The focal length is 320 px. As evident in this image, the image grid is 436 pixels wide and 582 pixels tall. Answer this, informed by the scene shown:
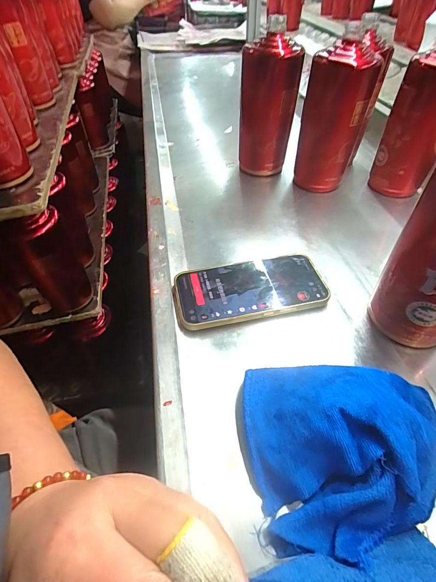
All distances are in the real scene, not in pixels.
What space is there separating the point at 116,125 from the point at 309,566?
1153mm

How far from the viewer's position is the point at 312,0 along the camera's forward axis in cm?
121.8

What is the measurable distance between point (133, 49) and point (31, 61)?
2.835ft

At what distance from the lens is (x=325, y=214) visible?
1.473 ft

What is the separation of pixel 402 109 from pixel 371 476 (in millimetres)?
428

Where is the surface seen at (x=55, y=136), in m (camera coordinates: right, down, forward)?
(-0.255, -0.242, 0.501)

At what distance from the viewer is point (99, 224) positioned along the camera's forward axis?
71.9 centimetres

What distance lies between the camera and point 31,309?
0.549 metres

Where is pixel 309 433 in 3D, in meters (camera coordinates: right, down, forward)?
(0.060, 0.094, 0.211)

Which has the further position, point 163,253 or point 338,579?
point 163,253

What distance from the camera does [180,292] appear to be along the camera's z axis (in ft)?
1.129

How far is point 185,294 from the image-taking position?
340 millimetres

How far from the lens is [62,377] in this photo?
650mm

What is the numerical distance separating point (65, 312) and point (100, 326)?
0.217 feet

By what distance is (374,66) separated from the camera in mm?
366

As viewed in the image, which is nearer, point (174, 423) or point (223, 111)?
point (174, 423)

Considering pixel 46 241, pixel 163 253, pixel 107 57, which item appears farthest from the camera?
pixel 107 57

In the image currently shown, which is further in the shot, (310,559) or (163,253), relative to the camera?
(163,253)

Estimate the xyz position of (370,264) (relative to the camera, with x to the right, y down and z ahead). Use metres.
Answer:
(0.180, -0.031, 0.376)

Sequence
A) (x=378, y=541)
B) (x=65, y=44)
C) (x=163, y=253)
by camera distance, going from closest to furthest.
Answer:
(x=378, y=541) < (x=163, y=253) < (x=65, y=44)

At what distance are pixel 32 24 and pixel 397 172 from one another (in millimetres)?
669

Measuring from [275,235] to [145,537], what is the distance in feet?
1.134

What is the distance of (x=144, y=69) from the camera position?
1.035m
